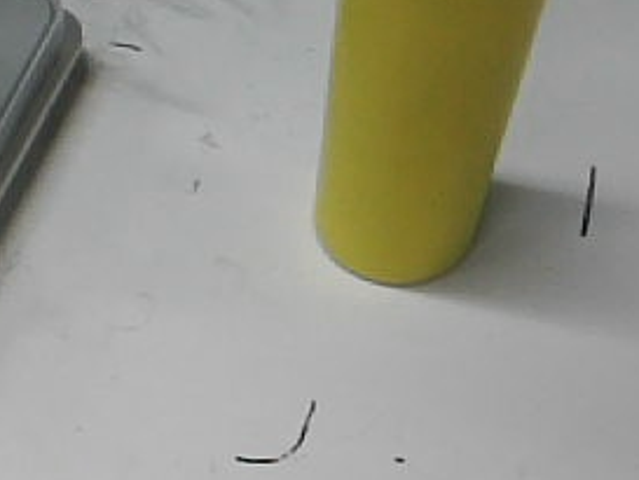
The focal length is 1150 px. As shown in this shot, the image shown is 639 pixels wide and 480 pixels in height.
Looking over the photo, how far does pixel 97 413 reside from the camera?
401mm

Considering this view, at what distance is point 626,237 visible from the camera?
471 mm

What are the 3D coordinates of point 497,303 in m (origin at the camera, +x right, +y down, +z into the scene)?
(0.068, 0.024, 0.446)

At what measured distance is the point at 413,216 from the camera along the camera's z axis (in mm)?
415

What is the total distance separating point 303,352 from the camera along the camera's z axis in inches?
16.71

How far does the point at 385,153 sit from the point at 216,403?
4.18 inches

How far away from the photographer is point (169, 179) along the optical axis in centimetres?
47.1

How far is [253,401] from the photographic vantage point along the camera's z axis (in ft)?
1.345

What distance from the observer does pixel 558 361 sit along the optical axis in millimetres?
432

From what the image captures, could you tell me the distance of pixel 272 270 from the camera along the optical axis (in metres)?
0.447

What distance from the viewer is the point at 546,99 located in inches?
20.38

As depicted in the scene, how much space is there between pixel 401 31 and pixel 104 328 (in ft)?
0.519

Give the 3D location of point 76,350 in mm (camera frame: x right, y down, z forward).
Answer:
(-89, 40, 416)

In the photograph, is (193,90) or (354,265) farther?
(193,90)

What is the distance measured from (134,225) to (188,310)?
4.6 centimetres

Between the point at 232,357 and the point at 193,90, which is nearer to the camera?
the point at 232,357

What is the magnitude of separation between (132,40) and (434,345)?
20.1cm

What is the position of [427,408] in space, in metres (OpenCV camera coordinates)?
(0.039, 0.061, 0.414)

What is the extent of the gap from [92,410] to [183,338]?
0.045 meters

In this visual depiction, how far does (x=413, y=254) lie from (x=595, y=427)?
0.090 metres
